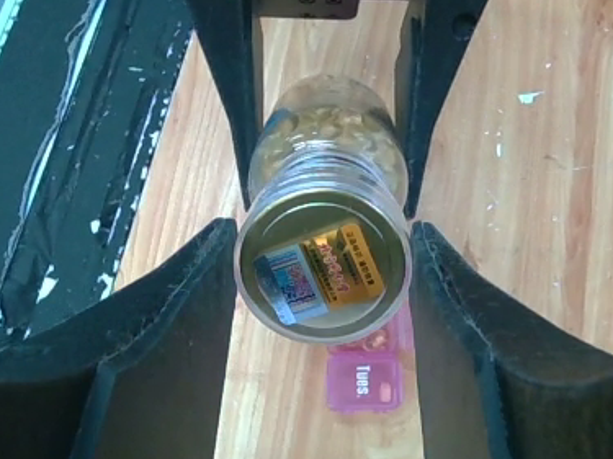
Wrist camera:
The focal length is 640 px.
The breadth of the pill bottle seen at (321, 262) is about 36 mm.
